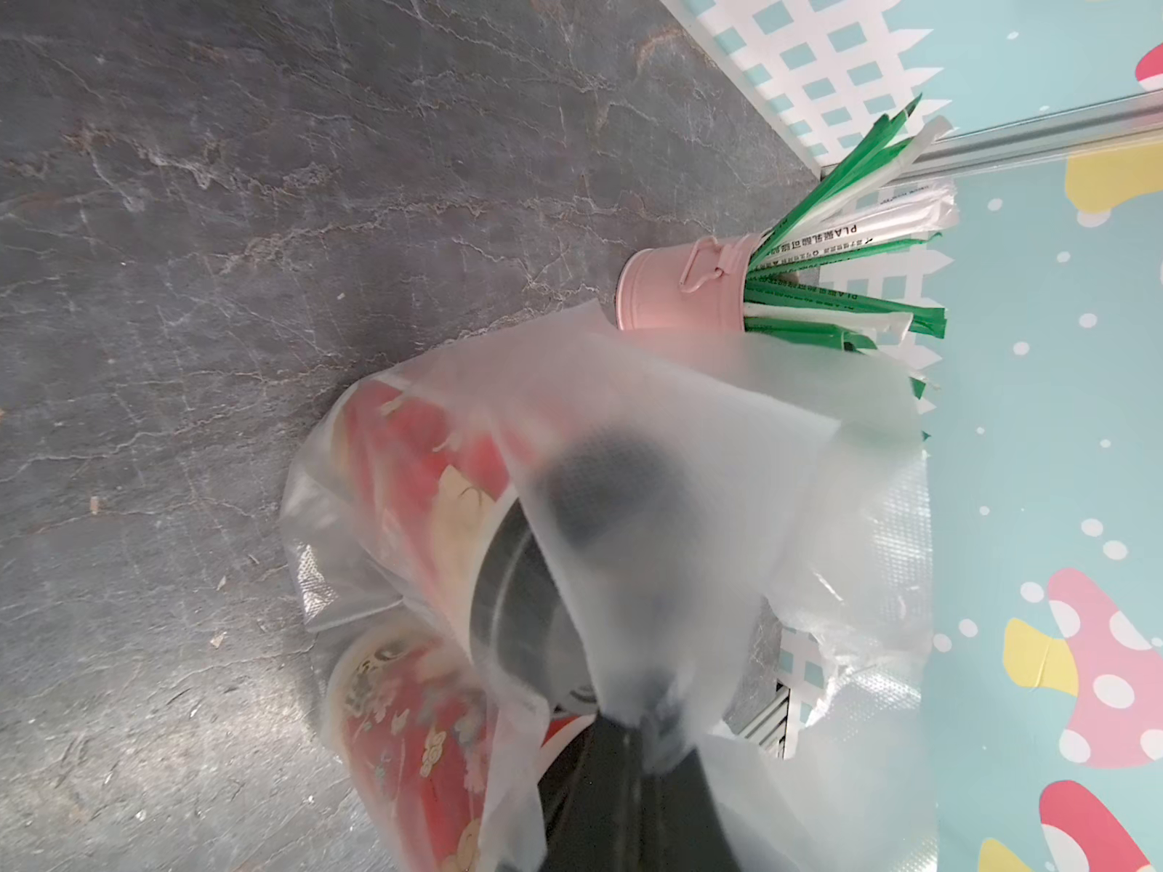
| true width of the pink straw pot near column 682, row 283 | 59 millimetres |
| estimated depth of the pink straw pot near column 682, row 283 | 345 millimetres |
